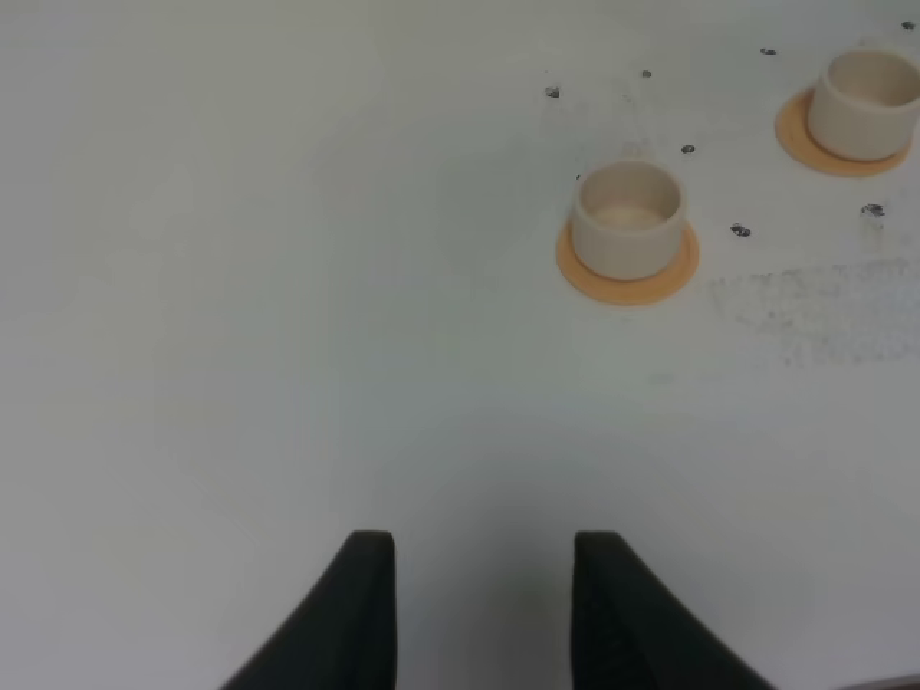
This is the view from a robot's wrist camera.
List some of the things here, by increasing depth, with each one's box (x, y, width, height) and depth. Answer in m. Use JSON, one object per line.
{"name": "round orange coaster", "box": [556, 223, 143, 83], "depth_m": 0.434}
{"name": "beige cup", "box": [808, 49, 112, 112], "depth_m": 0.439}
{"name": "beige cup", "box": [572, 161, 114, 119], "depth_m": 0.451}
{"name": "round orange coaster", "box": [775, 89, 136, 88], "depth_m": 0.490}

